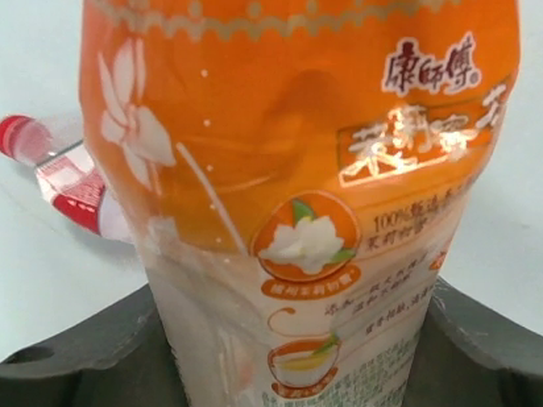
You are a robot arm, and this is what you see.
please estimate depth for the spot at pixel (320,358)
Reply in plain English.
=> Roughly 0.082 m.
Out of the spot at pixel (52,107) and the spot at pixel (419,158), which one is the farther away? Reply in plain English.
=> The farther one is the spot at pixel (52,107).
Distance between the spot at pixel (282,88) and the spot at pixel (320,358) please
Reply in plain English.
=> My estimate is 0.046 m.
